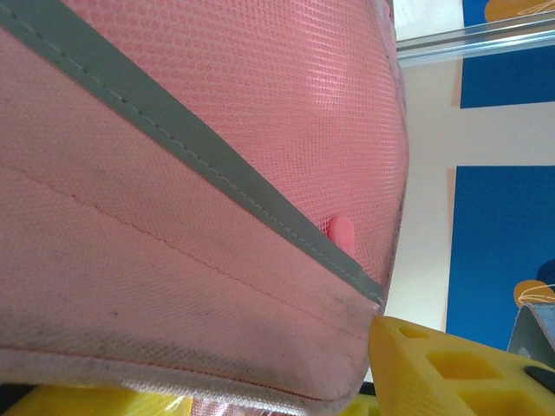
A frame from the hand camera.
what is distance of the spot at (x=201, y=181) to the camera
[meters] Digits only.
0.079
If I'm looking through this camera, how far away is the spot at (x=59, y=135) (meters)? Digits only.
0.058
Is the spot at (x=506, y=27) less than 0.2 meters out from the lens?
no
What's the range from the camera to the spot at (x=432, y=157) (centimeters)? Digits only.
66.9
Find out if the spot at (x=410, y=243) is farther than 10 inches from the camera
yes
